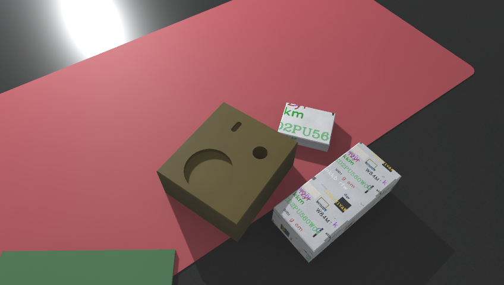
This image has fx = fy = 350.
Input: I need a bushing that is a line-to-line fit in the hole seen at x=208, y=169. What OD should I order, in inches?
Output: 1.6 inches
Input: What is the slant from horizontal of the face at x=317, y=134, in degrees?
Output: 0°
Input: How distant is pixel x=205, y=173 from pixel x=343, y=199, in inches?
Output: 4.6 inches
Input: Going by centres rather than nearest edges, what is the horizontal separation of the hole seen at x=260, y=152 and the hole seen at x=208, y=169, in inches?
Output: 1.8 inches
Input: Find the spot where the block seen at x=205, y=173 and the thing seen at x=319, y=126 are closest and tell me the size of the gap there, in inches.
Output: 0.6 inches
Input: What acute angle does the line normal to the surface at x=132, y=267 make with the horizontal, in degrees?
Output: 90°
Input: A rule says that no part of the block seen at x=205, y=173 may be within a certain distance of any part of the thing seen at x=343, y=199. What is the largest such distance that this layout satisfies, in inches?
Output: 0.5 inches
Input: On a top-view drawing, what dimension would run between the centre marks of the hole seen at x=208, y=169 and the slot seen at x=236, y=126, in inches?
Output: 2.0 inches
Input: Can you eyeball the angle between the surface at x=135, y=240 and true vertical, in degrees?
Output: 90°
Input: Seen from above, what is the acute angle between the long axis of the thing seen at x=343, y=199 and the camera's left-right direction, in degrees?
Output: 39°
